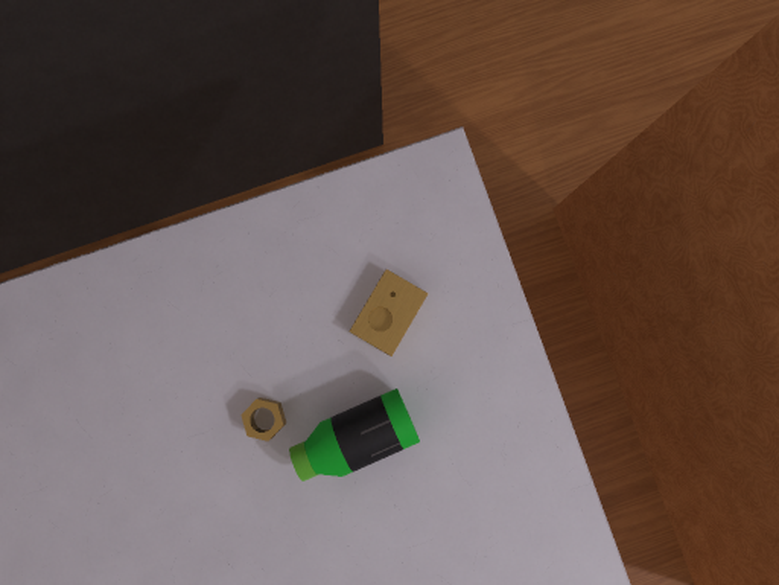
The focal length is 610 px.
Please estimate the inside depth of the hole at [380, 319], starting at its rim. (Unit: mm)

6mm.

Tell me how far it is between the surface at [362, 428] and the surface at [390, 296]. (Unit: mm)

115mm.

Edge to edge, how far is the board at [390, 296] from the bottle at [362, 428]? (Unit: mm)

27mm.

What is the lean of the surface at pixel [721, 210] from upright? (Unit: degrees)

0 deg.

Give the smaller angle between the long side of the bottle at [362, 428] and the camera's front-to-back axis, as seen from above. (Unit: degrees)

67 deg.

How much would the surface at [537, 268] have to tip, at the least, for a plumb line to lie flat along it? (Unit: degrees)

90 deg.

